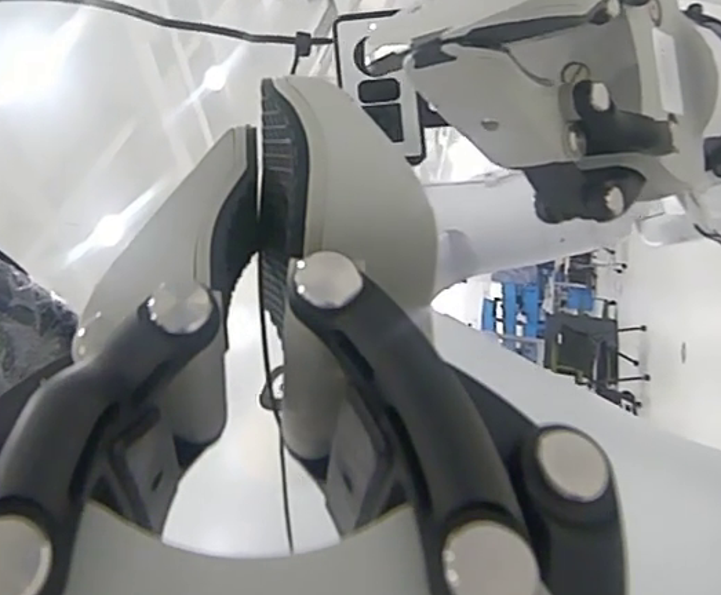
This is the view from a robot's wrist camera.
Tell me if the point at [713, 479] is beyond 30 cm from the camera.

yes

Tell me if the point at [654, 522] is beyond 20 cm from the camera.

yes

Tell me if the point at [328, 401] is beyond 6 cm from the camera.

yes

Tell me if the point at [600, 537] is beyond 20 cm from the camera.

no

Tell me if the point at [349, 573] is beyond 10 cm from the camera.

no

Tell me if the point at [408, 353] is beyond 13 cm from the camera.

no

